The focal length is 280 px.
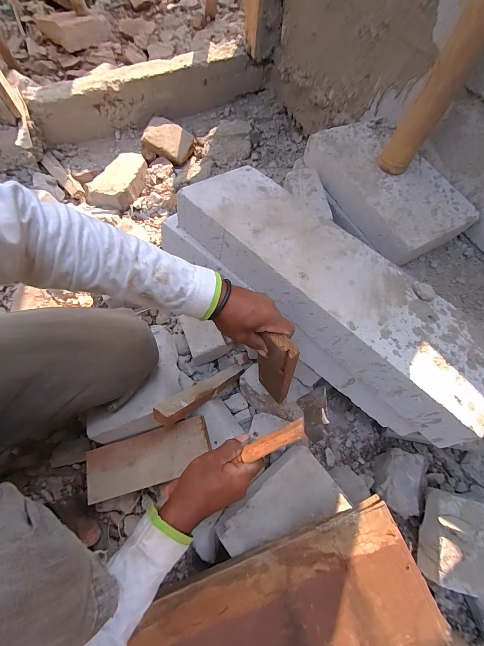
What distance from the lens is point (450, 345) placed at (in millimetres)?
436

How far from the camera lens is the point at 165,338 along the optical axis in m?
0.603

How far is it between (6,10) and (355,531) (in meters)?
2.304

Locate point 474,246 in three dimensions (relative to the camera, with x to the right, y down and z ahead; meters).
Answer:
(0.568, -0.188, 0.695)

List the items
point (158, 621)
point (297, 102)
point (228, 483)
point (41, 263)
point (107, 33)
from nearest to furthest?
1. point (41, 263)
2. point (228, 483)
3. point (158, 621)
4. point (297, 102)
5. point (107, 33)

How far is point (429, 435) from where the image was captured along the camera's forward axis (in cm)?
41.8

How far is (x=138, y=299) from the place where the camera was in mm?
355

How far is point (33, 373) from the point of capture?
0.372 m

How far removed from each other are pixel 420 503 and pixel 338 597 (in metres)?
0.252

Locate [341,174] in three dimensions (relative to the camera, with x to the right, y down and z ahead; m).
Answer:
(0.239, -0.359, 0.680)

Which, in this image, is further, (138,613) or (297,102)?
(297,102)

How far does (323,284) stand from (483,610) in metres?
0.614

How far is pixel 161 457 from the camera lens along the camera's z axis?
1.636ft

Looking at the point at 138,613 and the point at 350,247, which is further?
the point at 350,247

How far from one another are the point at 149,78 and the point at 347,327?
41.42 inches

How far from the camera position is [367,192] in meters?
0.646

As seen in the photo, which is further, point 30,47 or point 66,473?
point 30,47

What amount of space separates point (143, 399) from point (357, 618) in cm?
44.1

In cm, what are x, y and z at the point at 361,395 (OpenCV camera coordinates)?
(20.7, 12.6, 49.1)

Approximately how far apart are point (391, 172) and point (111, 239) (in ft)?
2.178

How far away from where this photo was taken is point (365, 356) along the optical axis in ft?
1.379

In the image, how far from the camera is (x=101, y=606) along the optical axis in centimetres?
22.7

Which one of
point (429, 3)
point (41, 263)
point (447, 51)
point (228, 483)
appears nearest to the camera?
point (41, 263)
